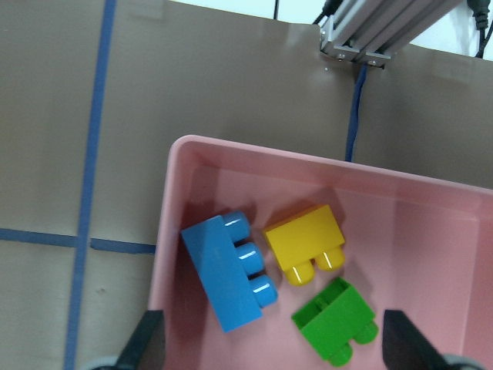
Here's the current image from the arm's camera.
To be level with the block at 225,265, the gripper must still advance 14.5 centimeters.
With respect to the gripper tips, the lateral displacement of the block at 225,265 is 3.4 centimeters to the left.
